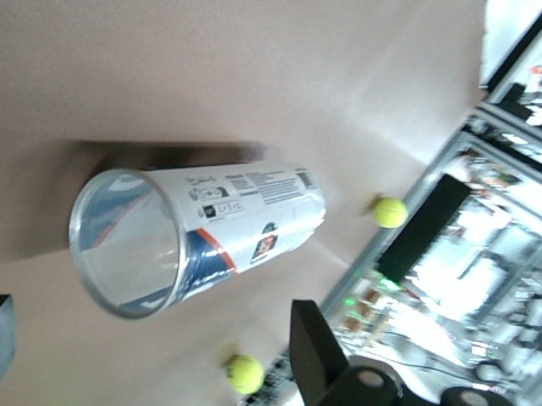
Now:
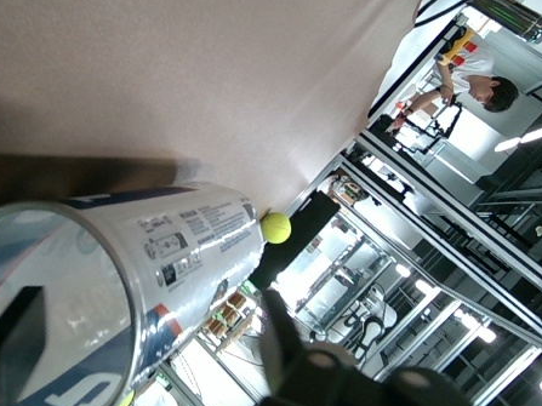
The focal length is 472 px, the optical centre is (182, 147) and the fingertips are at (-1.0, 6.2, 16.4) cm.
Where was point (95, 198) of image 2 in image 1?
[162, 167]
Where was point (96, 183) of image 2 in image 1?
[170, 160]
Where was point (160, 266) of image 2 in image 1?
[201, 205]
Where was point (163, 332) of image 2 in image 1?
[213, 259]
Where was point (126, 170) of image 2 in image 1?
[190, 150]
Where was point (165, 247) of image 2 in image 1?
[207, 194]
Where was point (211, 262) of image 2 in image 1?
[254, 209]
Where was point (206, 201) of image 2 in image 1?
[256, 169]
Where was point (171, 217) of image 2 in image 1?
[217, 177]
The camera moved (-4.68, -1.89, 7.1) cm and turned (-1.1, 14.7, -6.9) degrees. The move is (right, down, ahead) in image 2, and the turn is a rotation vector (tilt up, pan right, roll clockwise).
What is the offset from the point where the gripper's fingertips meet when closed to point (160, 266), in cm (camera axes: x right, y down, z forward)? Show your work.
Match in image 1: (201, 205)
Lens distortion: small
Without the rotation = (201, 205) rotated by (1.1, -14.7, 6.9) degrees = (72, 192)
Parallax in x = 72 - 160 = -88 px
Pixels from centre = 72 - 182 = -110 px
Depth = (focal length * move right - pixels from centre * move ahead) / parallax = (472 * (-4.68) - (-110) * 7.1) / (-88) = (-2208.96 - (-781)) / (-88) = -1427.96 / (-88) = 16.2 cm
Right of the camera = (x - centre x) * depth / focal length = (160 - 182) * 16.2 / 472 = -0.8 cm
Down from the camera = (y - centre y) * depth / focal length = (266 - 147) * 16.2 / 472 = 4.1 cm
From the fingertips = (right, down, depth) - fingertips = (-0.8, 4.1, 16.2) - (-1.0, 6.2, 16.4) = (0.2, -2.1, -0.2) cm
Is that point where the fingertips would close? no
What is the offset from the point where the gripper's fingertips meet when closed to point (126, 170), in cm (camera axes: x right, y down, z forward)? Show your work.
Match in image 1: (190, 150)
Lens distortion: small
Without the rotation = (190, 150) rotated by (1.1, -14.7, 6.9) degrees = (67, 134)
Parallax in x = 67 - 126 = -59 px
Pixels from centre = 67 - 182 = -115 px
Depth = (focal length * move right - pixels from centre * move ahead) / parallax = (472 * (-4.68) - (-115) * 7.1) / (-59) = (-2208.96 - (-816.5)) / (-59) = -1392.46 / (-59) = 23.6 cm
Right of the camera = (x - centre x) * depth / focal length = (126 - 182) * 23.6 / 472 = -2.8 cm
Down from the camera = (y - centre y) * depth / focal length = (170 - 147) * 23.6 / 472 = 1.2 cm
From the fingertips = (right, down, depth) - fingertips = (-2.8, 1.2, 23.6) - (-1.0, 6.2, 16.4) = (-1.8, -5.0, 7.2) cm
Is that point where the fingertips would close? no
